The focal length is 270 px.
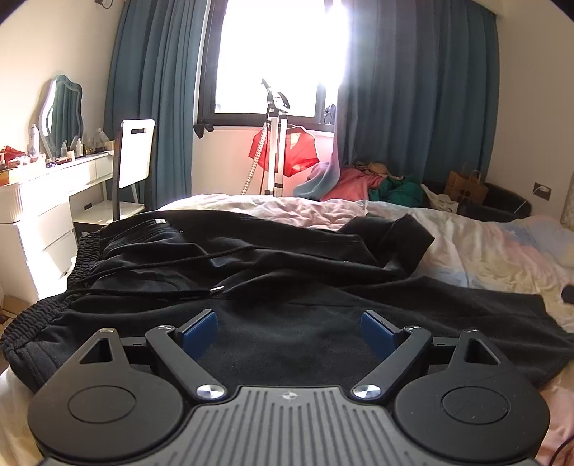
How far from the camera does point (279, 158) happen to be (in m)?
1.46

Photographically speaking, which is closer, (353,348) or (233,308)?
(353,348)

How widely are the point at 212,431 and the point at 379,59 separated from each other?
6.745 ft

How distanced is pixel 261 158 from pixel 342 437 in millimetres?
1560

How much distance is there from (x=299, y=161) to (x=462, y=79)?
1.53 metres

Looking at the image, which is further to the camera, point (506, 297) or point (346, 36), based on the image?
point (346, 36)

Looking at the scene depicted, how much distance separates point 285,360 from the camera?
274mm

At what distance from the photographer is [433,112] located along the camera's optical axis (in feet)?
5.09

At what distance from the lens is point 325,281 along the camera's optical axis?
0.43 metres

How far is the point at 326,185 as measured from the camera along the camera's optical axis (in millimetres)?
1522

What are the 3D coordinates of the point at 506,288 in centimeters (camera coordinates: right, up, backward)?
(55.8, -9.6, -51.9)

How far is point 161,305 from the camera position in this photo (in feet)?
1.04

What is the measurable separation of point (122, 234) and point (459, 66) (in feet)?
7.74

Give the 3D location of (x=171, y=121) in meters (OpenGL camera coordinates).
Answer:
(-0.834, 0.910, -1.591)

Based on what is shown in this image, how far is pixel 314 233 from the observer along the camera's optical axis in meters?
0.54

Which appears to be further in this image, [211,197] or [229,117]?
[229,117]

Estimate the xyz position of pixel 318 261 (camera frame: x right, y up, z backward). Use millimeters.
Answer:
(46, -18, -438)

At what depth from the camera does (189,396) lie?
0.06 meters

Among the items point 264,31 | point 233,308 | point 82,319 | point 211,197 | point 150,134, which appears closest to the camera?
point 82,319

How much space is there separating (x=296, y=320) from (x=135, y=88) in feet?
6.87

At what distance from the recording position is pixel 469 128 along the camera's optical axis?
5.334ft

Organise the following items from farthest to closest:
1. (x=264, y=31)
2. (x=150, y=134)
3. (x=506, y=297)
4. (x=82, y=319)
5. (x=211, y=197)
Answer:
(x=264, y=31)
(x=150, y=134)
(x=211, y=197)
(x=506, y=297)
(x=82, y=319)

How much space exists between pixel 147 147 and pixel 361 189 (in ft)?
4.17
